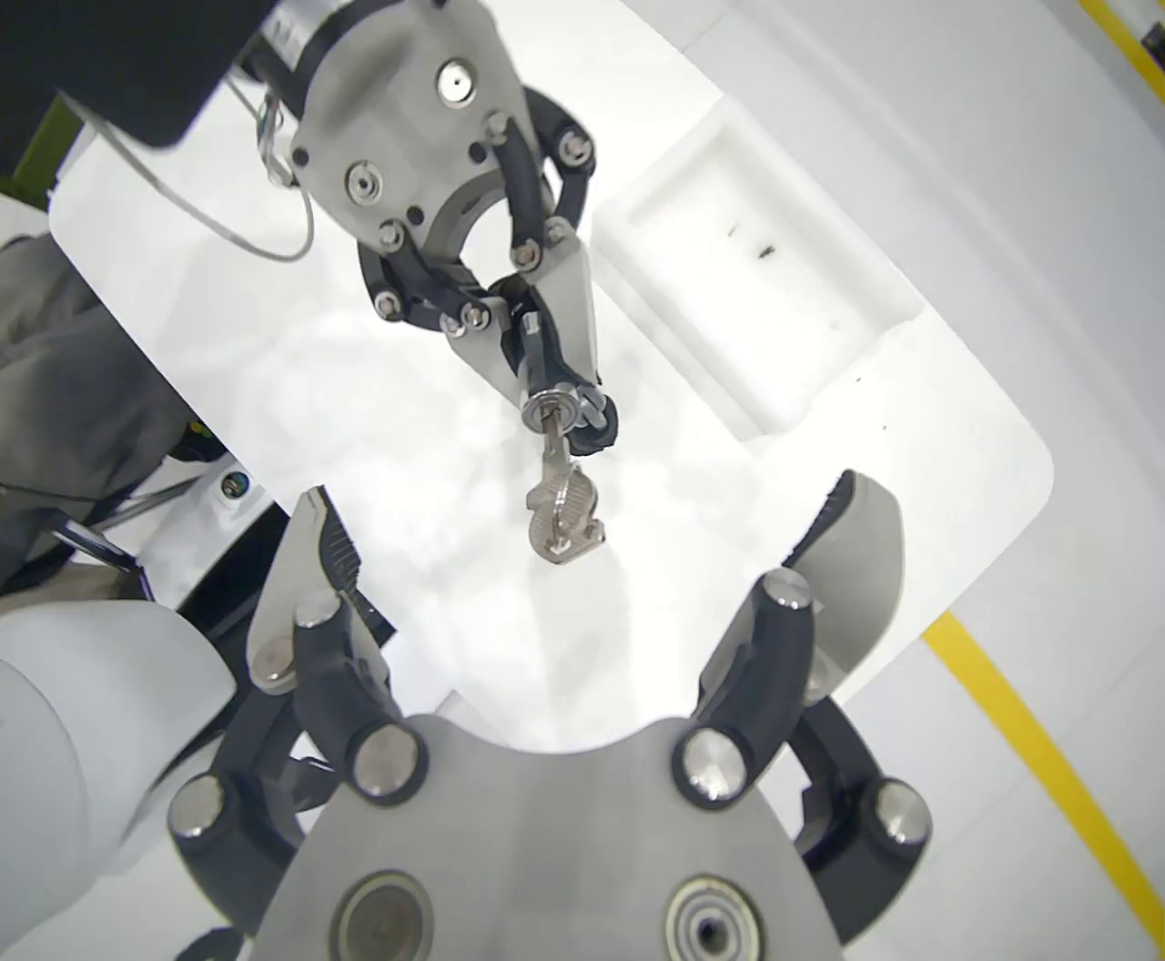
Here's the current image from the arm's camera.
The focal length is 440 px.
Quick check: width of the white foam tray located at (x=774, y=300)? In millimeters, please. 256 mm
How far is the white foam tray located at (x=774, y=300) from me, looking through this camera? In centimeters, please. 40.1 cm
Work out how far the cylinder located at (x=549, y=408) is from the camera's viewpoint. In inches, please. 6.0 in
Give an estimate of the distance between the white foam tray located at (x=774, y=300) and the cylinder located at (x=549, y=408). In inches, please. 13.6 in
